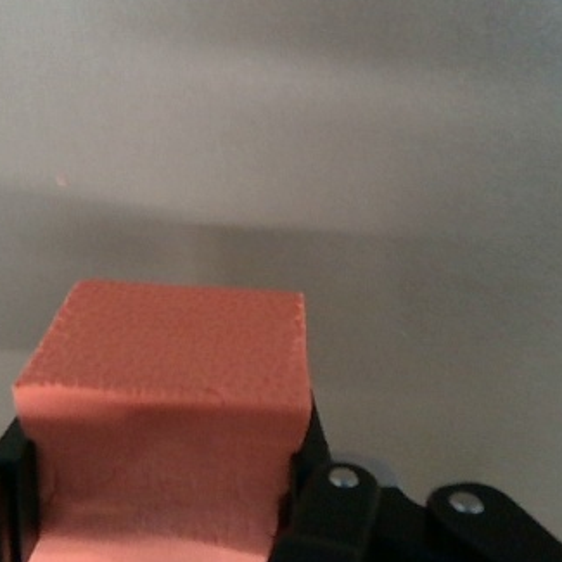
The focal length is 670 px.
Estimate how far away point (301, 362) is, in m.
0.143
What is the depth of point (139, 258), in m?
0.242
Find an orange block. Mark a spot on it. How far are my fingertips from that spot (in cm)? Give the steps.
Where the fingertips would meet: at (172, 442), depth: about 16.4 cm
Orange block: at (161, 396), depth: about 13.0 cm
Forward = object depth - fingertip depth = 13.0 - 16.4 = -3.4 cm
Right of the fingertips: about 0.0 cm
Down from the fingertips: about -2.2 cm
Distance = sqrt(forward^2 + right^2 + down^2) = sqrt((-3.4)^2 + 0.0^2 + (-2.2)^2) = 4.0 cm
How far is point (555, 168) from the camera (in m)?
0.224
